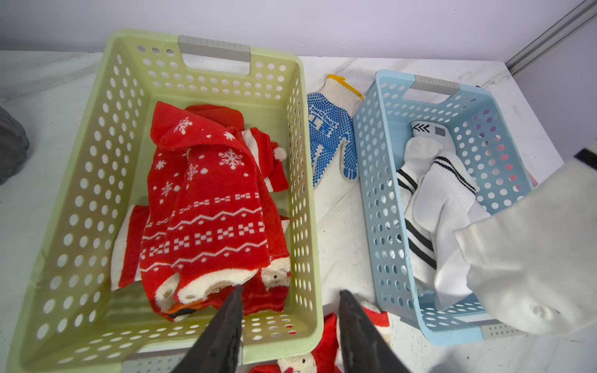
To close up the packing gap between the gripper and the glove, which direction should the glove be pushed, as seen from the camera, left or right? left
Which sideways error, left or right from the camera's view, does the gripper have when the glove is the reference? left
